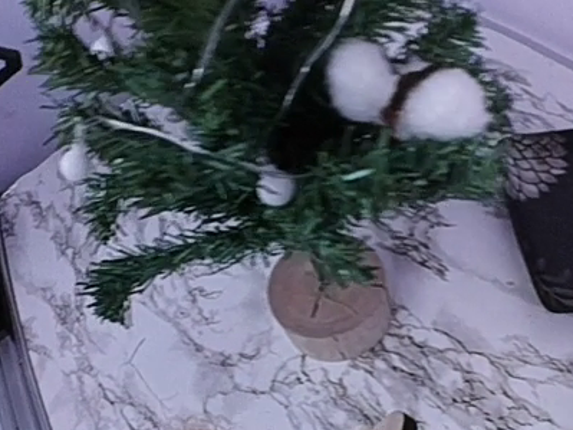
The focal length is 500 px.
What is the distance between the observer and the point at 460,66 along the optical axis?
0.215m

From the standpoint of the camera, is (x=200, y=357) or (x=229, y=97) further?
(x=200, y=357)

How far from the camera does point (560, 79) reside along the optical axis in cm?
51.2

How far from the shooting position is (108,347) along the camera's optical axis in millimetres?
462

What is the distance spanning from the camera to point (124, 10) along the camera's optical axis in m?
0.157

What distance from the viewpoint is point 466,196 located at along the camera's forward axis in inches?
8.14

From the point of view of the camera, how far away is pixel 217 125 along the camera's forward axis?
165 mm

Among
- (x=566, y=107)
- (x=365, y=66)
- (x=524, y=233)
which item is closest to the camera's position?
(x=365, y=66)

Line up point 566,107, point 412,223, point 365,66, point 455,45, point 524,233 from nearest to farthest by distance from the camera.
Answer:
point 365,66, point 455,45, point 524,233, point 412,223, point 566,107

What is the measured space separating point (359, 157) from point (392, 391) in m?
0.245

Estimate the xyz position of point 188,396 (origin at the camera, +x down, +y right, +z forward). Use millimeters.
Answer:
(156, -86, 406)

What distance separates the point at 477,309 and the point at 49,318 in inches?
17.59

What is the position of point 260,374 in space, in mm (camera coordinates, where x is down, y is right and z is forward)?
(133, -22, 400)

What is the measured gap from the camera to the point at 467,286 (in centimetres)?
39.4

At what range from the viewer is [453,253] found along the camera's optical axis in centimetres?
41.7

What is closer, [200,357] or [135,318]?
[200,357]

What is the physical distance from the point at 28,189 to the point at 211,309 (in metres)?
0.416

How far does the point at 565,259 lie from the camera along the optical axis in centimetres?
36.9

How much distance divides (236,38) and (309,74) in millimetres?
48

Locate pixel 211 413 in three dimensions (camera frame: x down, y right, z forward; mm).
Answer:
(165, -64, 389)

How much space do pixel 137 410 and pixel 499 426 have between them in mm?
308

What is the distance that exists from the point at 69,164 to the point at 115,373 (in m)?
0.287

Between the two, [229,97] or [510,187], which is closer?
[229,97]
